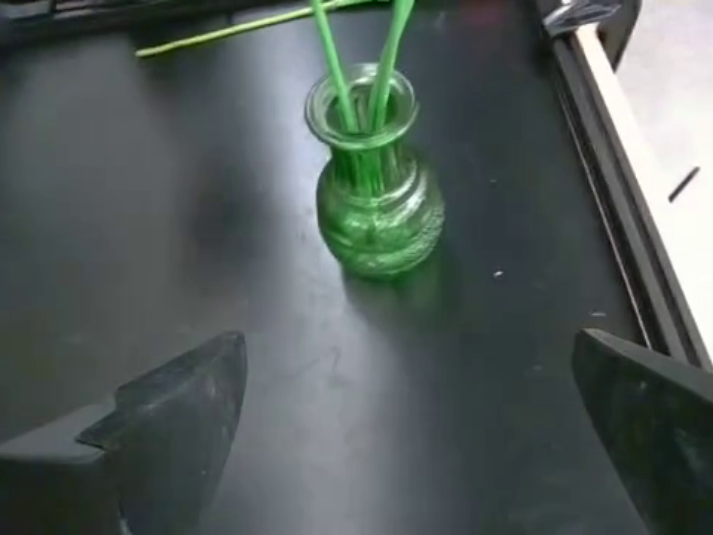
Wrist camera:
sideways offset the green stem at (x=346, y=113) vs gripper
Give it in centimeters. 2.3 cm to the left
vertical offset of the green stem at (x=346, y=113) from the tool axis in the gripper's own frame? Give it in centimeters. 4.5 cm up
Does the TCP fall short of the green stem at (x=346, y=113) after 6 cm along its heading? yep
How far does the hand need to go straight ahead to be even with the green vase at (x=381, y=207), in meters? 0.155 m
